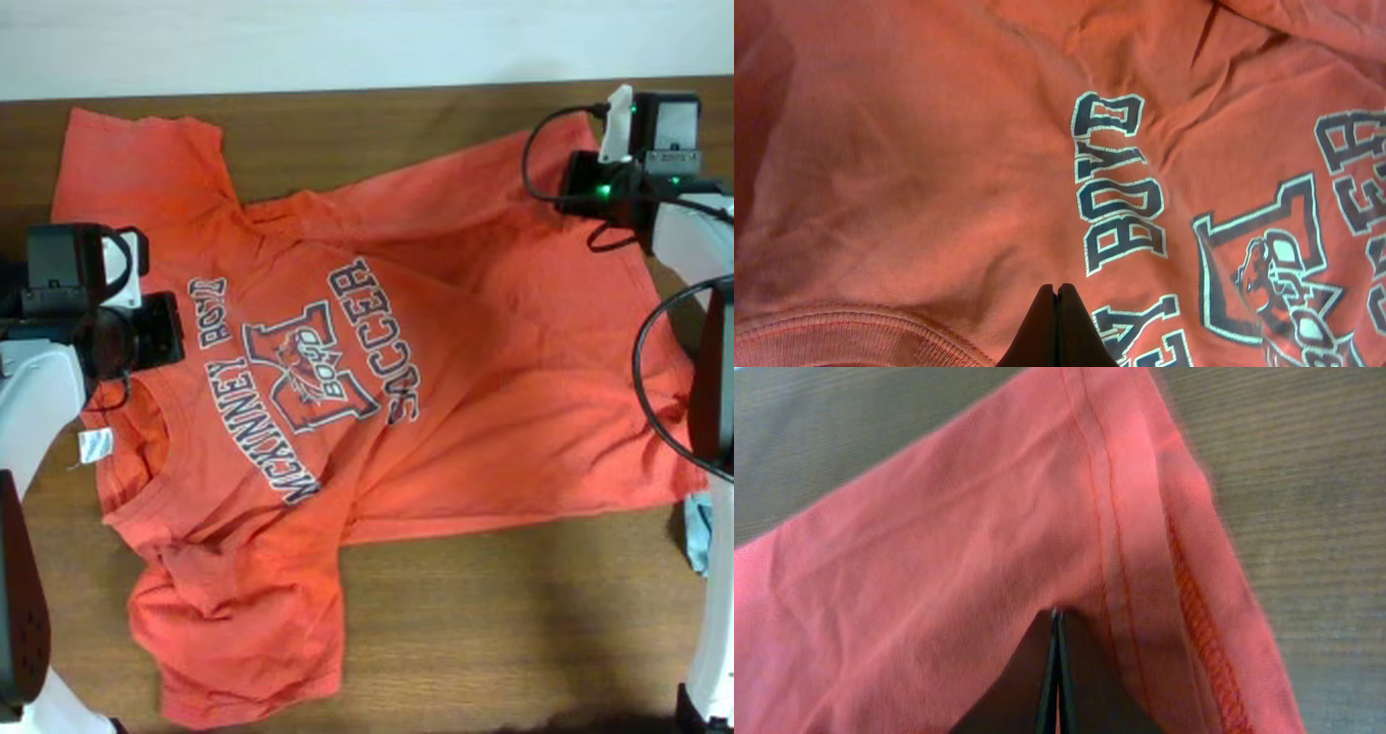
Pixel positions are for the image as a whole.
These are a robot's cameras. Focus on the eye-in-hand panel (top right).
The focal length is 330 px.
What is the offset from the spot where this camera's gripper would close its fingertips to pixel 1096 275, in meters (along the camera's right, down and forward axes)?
(0.017, 0.008, 0.057)

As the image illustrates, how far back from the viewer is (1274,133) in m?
0.189

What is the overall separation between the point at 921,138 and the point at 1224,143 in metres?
0.155

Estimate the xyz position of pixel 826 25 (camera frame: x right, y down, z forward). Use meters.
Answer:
(-0.093, -0.063, 0.130)

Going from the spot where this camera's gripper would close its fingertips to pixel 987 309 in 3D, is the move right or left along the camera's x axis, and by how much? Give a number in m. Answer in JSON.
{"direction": "left", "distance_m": 0.029}

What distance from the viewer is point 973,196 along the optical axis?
14.3cm

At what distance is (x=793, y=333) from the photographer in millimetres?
119

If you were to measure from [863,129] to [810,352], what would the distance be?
0.282ft

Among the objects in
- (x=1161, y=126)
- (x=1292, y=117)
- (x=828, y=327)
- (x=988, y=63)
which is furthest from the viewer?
(x=1292, y=117)

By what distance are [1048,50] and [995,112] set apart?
4.0 cm

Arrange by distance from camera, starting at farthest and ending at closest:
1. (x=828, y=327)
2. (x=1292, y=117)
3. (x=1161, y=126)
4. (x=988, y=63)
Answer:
(x=1292, y=117)
(x=1161, y=126)
(x=988, y=63)
(x=828, y=327)

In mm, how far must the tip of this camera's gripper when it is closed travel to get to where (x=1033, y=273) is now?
50

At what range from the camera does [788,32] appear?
12.6cm

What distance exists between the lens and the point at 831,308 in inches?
4.81

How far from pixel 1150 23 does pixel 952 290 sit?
0.529ft

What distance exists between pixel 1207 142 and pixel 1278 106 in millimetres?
56

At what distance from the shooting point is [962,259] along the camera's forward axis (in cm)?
13.8

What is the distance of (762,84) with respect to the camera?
124 millimetres

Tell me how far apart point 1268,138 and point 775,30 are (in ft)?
0.782

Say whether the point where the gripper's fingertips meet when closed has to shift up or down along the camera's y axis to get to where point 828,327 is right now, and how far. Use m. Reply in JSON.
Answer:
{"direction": "down", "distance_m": 0.020}

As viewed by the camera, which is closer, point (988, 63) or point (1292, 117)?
point (988, 63)

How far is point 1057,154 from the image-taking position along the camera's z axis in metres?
0.156

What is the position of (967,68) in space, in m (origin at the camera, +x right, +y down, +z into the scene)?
(-0.042, -0.051, 0.146)

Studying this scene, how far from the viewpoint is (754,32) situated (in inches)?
4.87

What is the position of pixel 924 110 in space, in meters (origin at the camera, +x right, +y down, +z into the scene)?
(-0.058, -0.031, 0.140)

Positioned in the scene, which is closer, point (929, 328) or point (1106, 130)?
point (929, 328)
